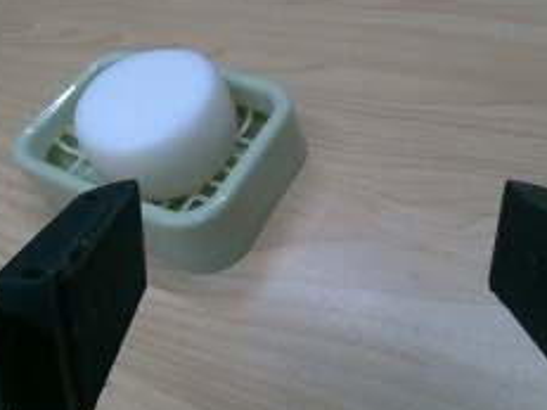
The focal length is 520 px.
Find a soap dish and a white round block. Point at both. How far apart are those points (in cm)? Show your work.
Soap dish: pixel (249, 214), depth ≈ 21.0 cm
White round block: pixel (155, 117), depth ≈ 20.0 cm
Offset in the image plane ≈ 5.3 cm
Depth offset = 21.0 - 20.0 = 1.0 cm
Distance = √(offset in the image plane² + depth offset²) = √(5.3² + 1.0²) = 5.4 cm
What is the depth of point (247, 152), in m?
0.21
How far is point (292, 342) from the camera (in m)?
0.19
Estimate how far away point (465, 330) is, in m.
0.18
